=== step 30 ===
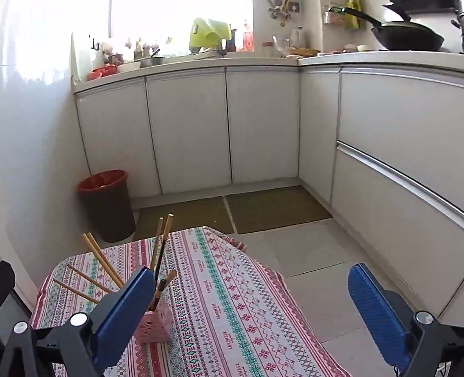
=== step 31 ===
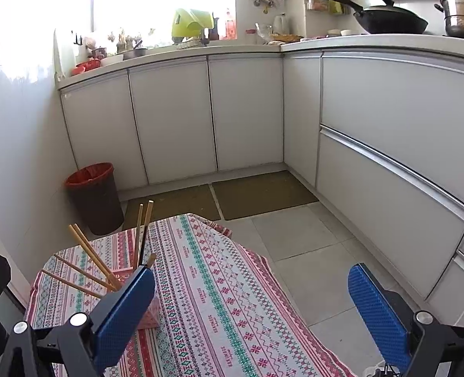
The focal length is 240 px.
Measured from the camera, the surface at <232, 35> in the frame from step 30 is 146 cm away.
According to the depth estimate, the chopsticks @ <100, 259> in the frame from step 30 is 36 cm from the camera.
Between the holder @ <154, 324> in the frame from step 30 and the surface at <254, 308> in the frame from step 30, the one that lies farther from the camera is the surface at <254, 308> in the frame from step 30.
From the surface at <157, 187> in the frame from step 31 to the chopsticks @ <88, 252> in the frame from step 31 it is 100 cm.
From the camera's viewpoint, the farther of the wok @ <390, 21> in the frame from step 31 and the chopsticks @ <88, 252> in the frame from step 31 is the wok.
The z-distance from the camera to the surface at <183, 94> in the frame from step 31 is 113 cm.
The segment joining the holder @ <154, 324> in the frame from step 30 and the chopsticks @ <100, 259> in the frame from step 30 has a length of 14 cm.
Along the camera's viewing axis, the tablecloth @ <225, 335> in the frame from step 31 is 36 cm out.
